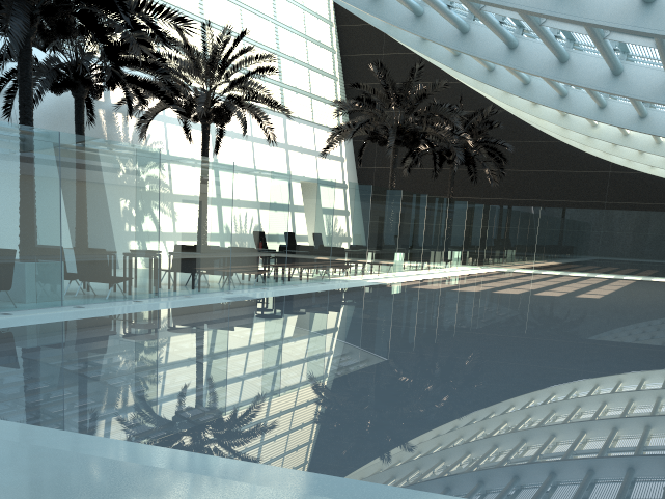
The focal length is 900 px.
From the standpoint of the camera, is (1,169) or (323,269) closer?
(1,169)

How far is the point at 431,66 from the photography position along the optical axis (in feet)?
145

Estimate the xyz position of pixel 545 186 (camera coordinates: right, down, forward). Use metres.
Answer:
(9.29, -2.59, 42.32)

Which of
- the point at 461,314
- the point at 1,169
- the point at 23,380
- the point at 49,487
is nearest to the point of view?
the point at 49,487

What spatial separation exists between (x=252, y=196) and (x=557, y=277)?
1886 cm

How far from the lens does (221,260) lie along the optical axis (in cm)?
1934

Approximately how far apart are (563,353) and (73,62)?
14306 millimetres

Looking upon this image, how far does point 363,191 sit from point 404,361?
1651cm

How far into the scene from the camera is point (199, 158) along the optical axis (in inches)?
723

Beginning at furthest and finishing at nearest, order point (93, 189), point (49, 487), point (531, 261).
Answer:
point (531, 261), point (93, 189), point (49, 487)

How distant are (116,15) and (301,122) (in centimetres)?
2570

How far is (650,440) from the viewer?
7079 mm

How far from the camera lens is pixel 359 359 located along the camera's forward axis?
1068 cm

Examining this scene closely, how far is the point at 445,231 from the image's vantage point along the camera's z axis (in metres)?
35.5

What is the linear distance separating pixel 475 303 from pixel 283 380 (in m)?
12.1

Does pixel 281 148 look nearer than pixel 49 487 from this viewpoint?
No

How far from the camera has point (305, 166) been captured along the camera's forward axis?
131 feet

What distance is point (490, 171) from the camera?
39.6m

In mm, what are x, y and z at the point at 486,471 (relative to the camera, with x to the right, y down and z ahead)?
(1007, 1415, 5796)

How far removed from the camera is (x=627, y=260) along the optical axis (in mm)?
39703

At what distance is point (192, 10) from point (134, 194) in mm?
17970

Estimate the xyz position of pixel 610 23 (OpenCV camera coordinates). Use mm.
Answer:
(3135, -2464, 11459)
